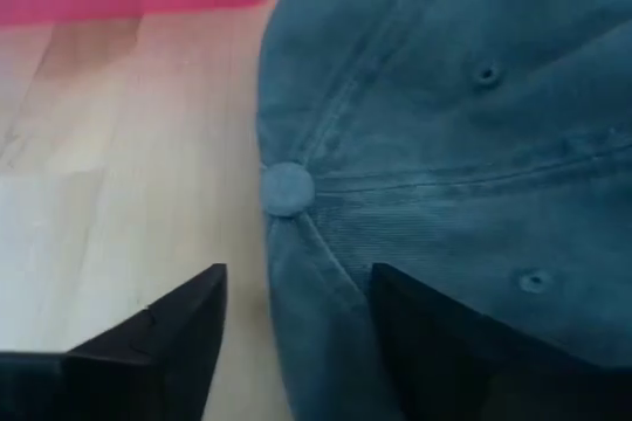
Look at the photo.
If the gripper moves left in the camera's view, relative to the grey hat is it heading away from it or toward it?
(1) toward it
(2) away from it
2
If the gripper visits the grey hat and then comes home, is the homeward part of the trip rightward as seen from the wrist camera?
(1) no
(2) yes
1
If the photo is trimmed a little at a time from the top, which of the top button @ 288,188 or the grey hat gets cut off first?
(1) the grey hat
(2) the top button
1
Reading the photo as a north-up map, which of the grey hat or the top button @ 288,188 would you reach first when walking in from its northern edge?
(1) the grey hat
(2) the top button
1
